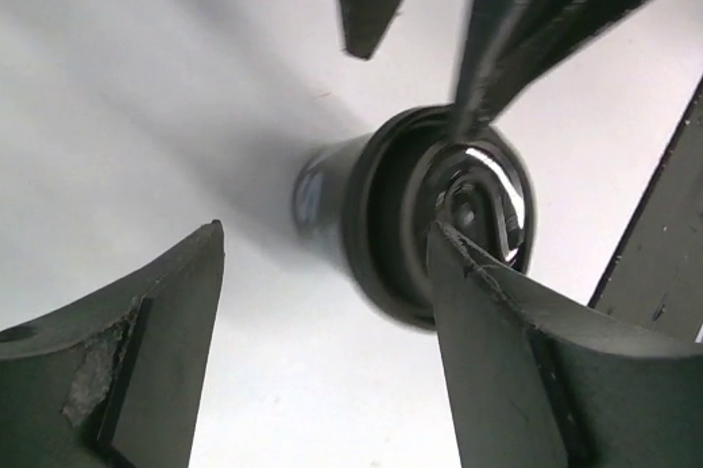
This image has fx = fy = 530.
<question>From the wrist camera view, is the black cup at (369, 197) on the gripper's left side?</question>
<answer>nope</answer>
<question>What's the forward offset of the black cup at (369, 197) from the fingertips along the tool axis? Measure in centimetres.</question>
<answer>The black cup at (369, 197): 3.6 cm.</answer>
